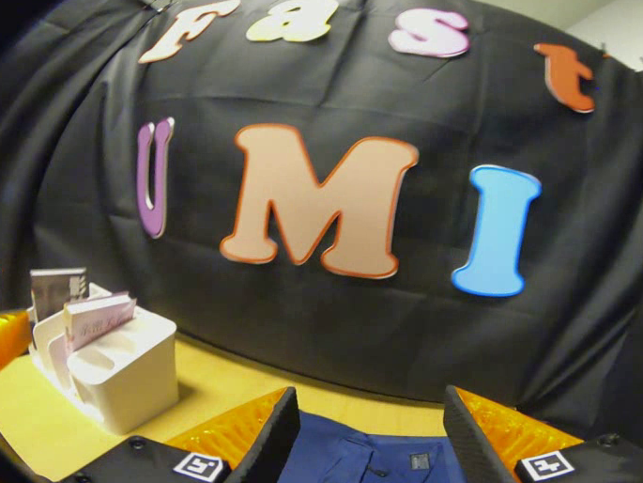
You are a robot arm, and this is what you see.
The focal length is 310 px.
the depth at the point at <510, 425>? ~7.9 cm.
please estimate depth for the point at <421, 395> ~58.7 cm.
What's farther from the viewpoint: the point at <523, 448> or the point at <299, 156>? The point at <299, 156>.
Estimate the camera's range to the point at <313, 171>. ~54.9 cm.
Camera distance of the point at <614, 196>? ~43.7 cm.
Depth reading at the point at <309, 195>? ~55.5 cm.
